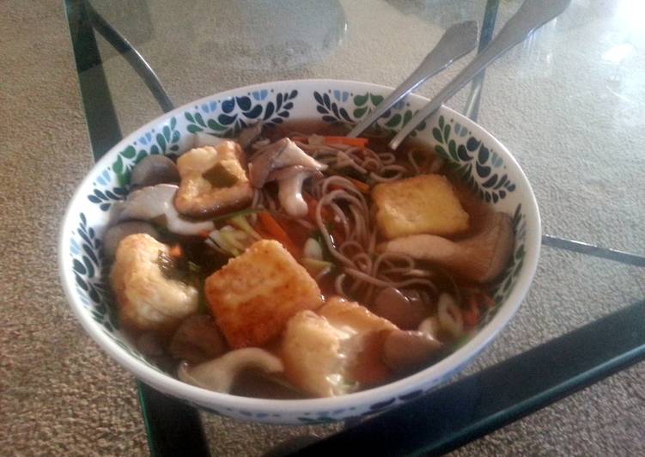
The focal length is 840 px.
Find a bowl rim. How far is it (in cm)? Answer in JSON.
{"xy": [319, 402], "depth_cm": 29.2}
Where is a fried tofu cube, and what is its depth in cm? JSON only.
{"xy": [259, 294], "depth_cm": 35.1}
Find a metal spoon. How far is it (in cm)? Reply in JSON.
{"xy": [428, 69], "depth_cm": 44.0}
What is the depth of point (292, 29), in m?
0.602
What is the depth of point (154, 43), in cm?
54.8
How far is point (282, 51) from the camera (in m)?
0.589
